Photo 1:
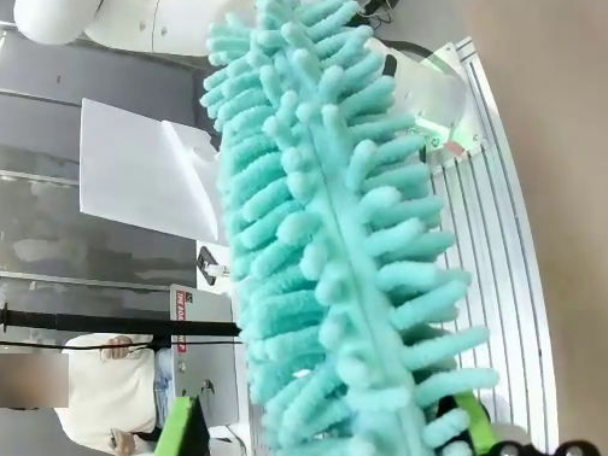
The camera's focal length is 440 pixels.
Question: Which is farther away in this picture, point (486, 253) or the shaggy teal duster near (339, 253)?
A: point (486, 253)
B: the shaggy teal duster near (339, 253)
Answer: A

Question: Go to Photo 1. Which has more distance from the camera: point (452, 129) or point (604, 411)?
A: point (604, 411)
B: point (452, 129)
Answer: B

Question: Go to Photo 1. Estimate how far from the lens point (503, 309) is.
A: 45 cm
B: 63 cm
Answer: B

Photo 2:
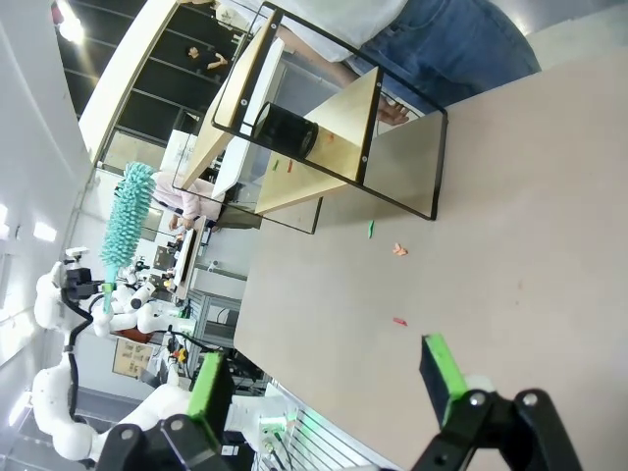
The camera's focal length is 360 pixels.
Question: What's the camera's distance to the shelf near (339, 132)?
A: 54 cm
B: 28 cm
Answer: A

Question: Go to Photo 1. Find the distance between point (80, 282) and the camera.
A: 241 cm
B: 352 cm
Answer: A

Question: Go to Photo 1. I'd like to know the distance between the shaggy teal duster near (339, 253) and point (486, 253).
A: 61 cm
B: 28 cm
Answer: A

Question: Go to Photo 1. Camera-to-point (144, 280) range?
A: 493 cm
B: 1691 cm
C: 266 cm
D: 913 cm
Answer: C

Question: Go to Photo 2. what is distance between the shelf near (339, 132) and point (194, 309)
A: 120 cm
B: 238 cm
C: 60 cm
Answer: B

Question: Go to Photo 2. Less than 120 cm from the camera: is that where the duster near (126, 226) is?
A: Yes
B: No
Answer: A

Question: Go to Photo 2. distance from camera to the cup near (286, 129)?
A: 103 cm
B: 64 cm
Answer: B

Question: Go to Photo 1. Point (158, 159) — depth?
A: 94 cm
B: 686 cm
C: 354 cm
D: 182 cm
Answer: A

